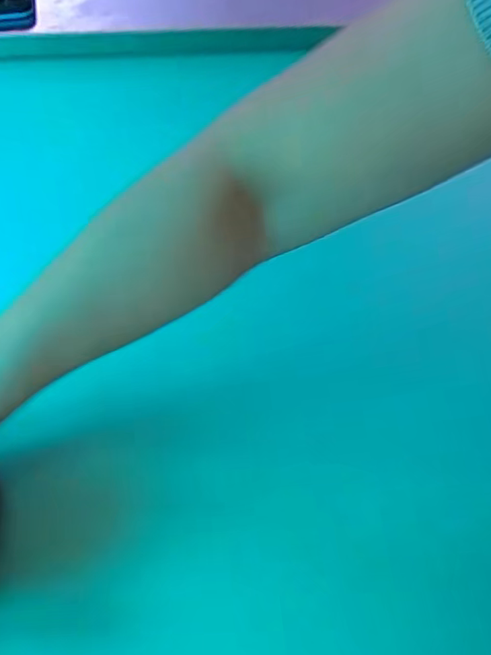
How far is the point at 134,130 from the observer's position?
1.997 feet

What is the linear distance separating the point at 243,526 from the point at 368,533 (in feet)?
0.272

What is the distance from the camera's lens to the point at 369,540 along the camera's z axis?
0.368 m

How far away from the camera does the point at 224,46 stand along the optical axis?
52.1 cm

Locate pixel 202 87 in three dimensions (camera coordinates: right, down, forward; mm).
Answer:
(-50, -251, 569)

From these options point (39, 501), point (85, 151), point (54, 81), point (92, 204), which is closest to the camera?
point (39, 501)

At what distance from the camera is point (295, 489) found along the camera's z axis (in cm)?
38.0

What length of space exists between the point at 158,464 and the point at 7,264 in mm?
463

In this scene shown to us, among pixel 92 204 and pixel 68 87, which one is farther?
pixel 92 204

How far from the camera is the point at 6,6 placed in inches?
18.29

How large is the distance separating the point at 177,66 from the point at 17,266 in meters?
0.355

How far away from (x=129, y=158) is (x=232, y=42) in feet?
0.637

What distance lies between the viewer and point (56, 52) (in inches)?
19.34

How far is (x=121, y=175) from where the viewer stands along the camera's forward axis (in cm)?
66.9

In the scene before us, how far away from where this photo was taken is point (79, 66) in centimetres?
51.3

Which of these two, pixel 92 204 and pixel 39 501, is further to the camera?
pixel 92 204

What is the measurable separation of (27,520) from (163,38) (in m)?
0.438

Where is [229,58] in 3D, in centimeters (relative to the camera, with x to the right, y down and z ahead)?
(-2.1, -26.2, 53.4)

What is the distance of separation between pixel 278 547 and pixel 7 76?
0.497 metres

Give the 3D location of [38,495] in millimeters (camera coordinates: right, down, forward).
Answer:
(-149, 121, 356)

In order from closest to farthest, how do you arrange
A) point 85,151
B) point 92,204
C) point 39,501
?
point 39,501 < point 85,151 < point 92,204

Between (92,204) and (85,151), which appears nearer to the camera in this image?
(85,151)

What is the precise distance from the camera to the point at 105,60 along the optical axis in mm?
512
